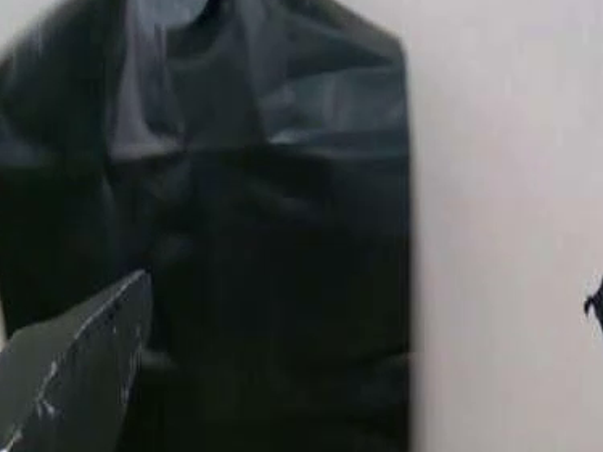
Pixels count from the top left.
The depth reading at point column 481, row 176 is 38.3 cm.
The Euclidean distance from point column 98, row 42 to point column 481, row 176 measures 27.9 cm.
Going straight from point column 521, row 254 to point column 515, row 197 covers 3.3 cm.
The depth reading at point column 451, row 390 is 40.2 cm.
